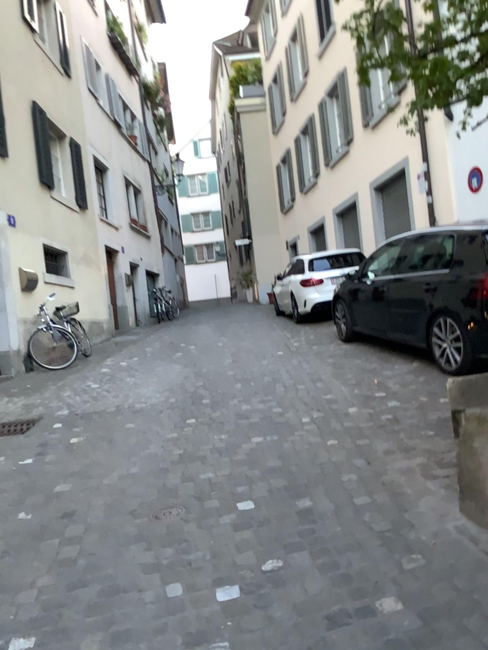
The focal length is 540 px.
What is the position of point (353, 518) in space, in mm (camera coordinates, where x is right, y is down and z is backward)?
(500, 908, -2445)

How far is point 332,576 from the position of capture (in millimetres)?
2055

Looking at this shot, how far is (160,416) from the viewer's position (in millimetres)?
4516

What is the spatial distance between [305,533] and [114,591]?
0.83 metres

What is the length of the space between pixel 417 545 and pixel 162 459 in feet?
5.95

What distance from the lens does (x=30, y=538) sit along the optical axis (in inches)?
105

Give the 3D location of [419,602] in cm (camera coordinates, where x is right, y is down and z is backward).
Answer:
(61, 98, -186)

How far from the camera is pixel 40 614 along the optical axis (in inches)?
81.3

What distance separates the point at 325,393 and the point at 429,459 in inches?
65.0

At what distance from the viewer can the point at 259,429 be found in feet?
12.8

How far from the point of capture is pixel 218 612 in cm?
194

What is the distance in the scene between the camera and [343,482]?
2.82 m

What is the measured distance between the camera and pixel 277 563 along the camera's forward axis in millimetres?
2178

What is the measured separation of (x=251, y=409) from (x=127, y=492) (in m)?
1.57

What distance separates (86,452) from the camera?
3807 mm

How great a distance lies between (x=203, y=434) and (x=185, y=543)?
1.52m

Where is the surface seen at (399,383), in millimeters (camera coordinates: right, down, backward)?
(1300, 546, -4492)
